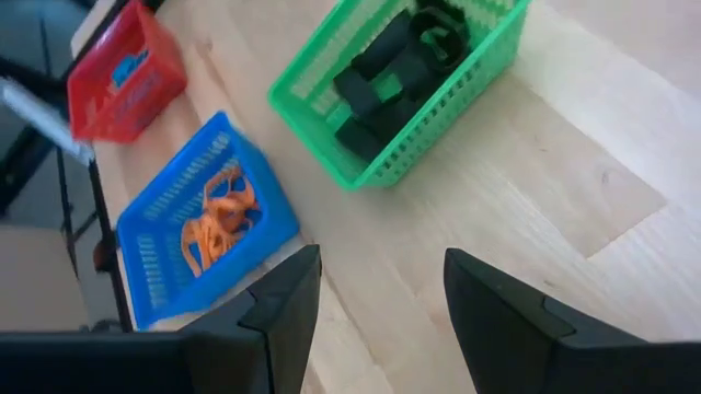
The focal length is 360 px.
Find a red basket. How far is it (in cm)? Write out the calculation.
Position in the image: (115, 107)
Opposite edges: (72, 131), (168, 33)
Apparent size = √((168 − 72)² + (131 − 33)²) = 137 px
True size ≈ 16.2 cm
Distance = focal length × true size / apparent size = 360 × 16.2 / 137 = 42.6 cm
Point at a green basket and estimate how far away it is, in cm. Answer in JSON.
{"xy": [308, 103], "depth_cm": 27.5}
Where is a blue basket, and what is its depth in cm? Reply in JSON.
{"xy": [154, 245], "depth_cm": 33.0}
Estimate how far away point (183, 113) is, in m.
0.409
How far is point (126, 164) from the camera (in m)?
0.446
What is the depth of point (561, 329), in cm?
6.0
